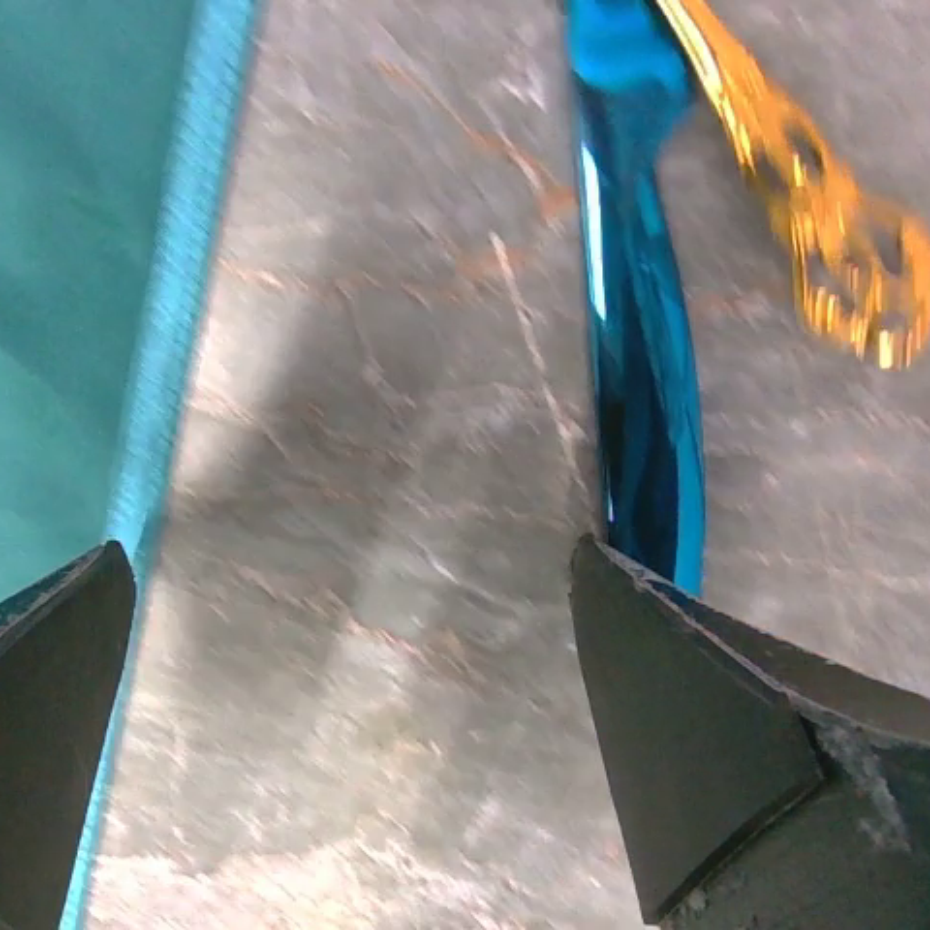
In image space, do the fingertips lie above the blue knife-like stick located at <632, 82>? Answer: No.
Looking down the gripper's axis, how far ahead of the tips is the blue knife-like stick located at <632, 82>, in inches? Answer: Close to 2.0 inches.
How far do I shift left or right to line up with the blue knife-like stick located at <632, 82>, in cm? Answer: My estimate is 4.5 centimetres to the right.
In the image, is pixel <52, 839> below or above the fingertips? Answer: In the image, pixel <52, 839> is below the fingertips.
